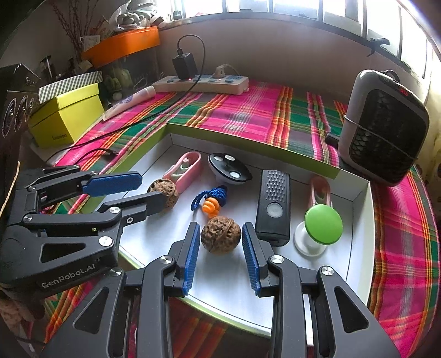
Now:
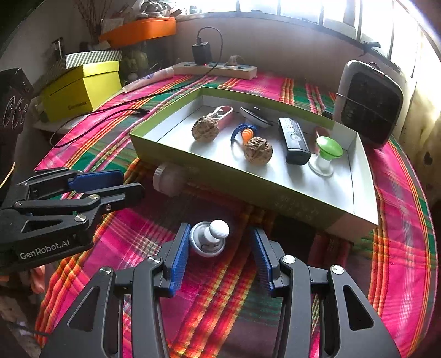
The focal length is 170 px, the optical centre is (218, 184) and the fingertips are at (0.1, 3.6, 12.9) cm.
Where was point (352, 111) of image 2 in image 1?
[364, 144]
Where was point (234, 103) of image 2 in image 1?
[206, 145]
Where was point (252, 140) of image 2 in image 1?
[214, 222]
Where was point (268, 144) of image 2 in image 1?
[234, 226]
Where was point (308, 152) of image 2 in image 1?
[289, 236]
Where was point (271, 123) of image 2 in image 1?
[249, 177]
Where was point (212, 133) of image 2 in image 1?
[167, 203]
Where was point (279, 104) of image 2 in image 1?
[263, 145]
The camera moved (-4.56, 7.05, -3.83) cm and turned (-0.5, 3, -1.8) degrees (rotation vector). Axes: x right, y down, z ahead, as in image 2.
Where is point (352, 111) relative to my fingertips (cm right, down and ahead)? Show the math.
In image 1: (364, 144)
Lens distortion: too large to triangulate
Estimated depth: about 18.5 cm
Right of the camera: about 20.8 cm
Down from the camera: about -11.4 cm
Offset = (right, down, depth) - fingertips = (20.8, -11.4, 18.5) - (0.1, 3.6, 12.9) = (20.7, -15.0, 5.6) cm
Would closing now pinch that exact spot? no
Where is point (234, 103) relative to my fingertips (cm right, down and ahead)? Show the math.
In image 1: (206, 145)
Lens distortion: too large to triangulate
Estimated depth: about 22.7 cm
Right of the camera: about 2.3 cm
Down from the camera: about -11.9 cm
Offset = (right, down, depth) - fingertips = (2.3, -11.9, 22.7) - (0.1, 3.6, 12.9) = (2.2, -15.5, 9.8) cm
Would closing now pinch that exact spot? no
